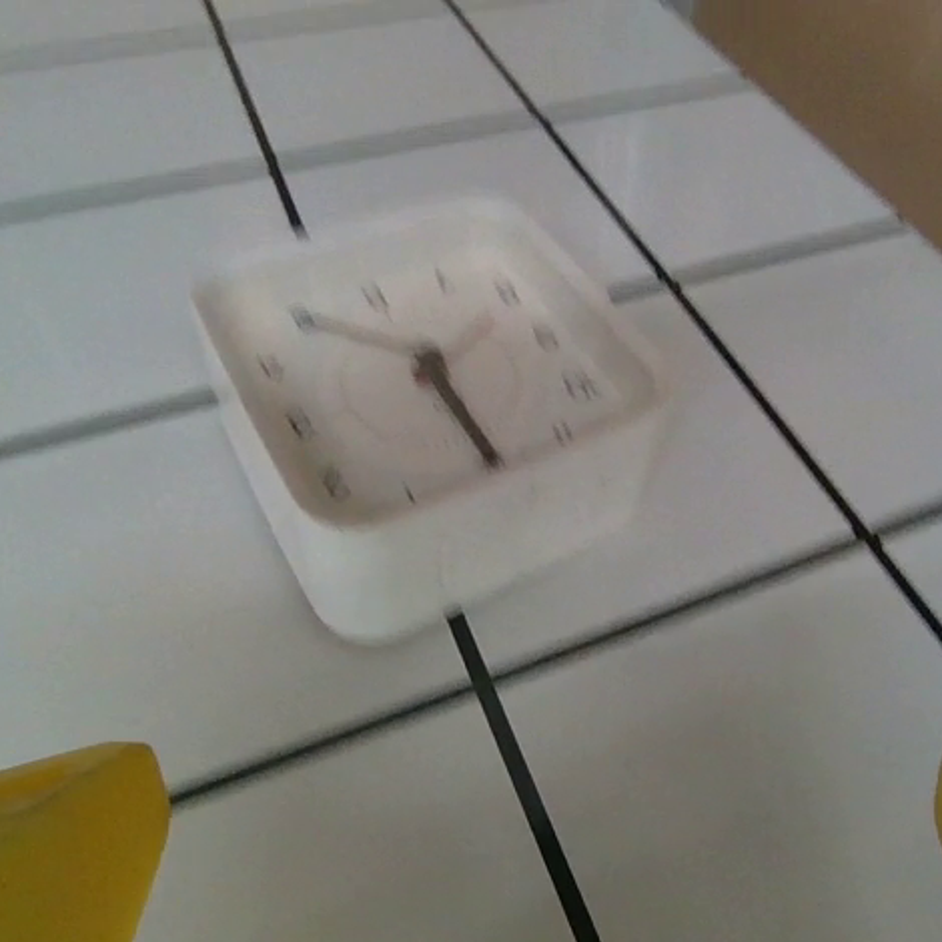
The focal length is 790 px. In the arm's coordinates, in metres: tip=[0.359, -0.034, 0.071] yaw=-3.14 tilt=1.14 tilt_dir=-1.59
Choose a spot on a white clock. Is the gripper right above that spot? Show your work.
White clock: at (429, 401)
Going straight down, the gripper lands at: (528, 900)
Gap right in the image ≈ -0.024 m
Gap up in the image ≈ 0.100 m
Image right, in the arm's axes = (cos(yaw), sin(yaw)) = (cos(-3.14), sin(-3.14)) = (-1.000, -0.002)
Image up, in the arm's axes = (-sin(yaw), cos(yaw)) = (0.002, -1.000)
Move = gap right × image right + gap up × image up = -0.024 × (-1.000, -0.002) + 0.100 × (0.002, -1.000) = (0.024, -0.100) m
New position = tip + move = (0.359, -0.034) + (0.024, -0.100) = (0.383, -0.134) m
Length of the move = √(0.024² + (-0.100)²) = 0.103 m
Lined up (within 0.02 m)? 0.103 ≥ 0.02, so no
